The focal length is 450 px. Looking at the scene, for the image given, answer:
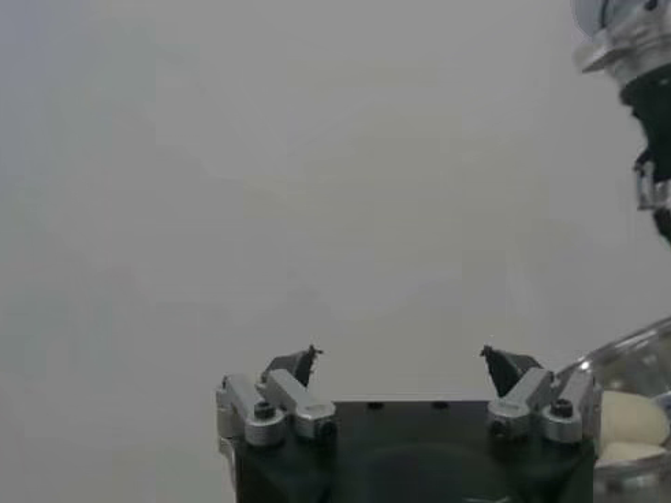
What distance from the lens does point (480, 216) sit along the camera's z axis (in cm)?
69.9

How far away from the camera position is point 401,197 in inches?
27.53

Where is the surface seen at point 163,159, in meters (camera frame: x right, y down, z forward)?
(-0.256, -0.138, 0.700)

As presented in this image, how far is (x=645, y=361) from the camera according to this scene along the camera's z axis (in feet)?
1.469

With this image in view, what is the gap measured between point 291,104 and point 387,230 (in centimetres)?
25.0

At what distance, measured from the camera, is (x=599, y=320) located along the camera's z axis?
0.670 m

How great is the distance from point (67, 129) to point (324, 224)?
40.8 centimetres

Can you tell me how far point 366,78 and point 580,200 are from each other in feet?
1.331

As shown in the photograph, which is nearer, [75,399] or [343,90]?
[75,399]

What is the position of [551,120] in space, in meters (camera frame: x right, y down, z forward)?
(0.371, -0.224, 0.738)

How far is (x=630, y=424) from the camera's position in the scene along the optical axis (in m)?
0.381

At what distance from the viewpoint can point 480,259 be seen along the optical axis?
0.685 meters

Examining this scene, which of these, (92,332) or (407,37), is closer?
(92,332)

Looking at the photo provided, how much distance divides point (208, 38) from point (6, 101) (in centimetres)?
30.9

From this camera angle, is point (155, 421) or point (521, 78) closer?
point (155, 421)

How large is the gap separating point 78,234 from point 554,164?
74.7cm

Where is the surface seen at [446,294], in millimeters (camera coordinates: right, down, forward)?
(170, 65, 672)

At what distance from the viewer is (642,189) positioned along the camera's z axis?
1.495ft

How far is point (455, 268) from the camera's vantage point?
26.79 inches

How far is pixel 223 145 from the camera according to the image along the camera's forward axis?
70.5 centimetres

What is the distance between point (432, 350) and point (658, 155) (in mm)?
381
